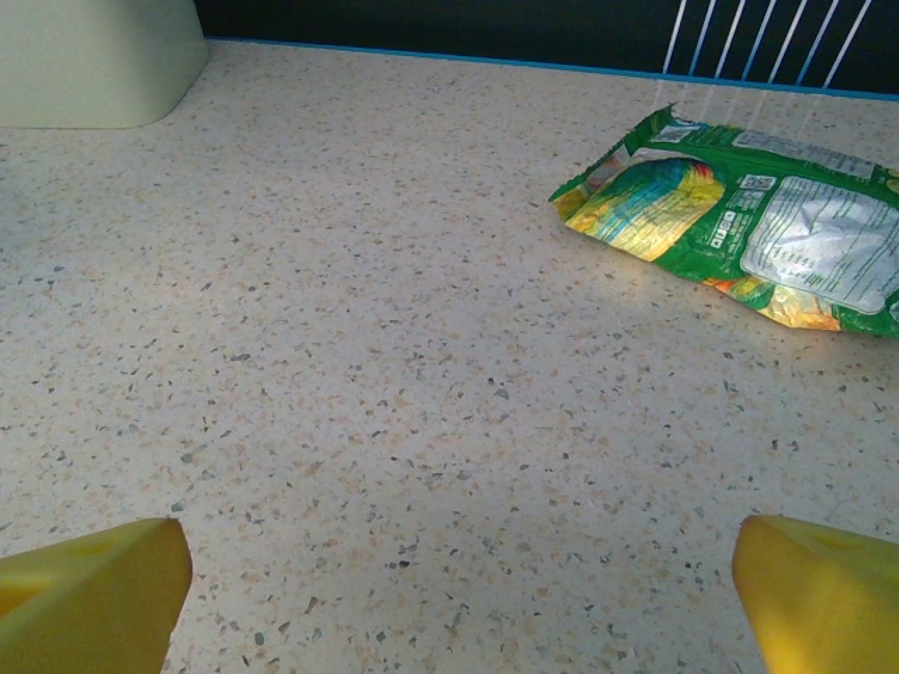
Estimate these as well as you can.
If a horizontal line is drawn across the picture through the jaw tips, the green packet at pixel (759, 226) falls above it.
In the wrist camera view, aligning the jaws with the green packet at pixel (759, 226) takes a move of 12.0 cm to the right and 1.8 cm up.
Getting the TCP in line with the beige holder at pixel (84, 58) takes 20.2 cm to the left and 8.0 cm up.
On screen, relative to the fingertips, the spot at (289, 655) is lower.
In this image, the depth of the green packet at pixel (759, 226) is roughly 21.7 cm.
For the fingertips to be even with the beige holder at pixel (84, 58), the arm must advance 26.5 cm.
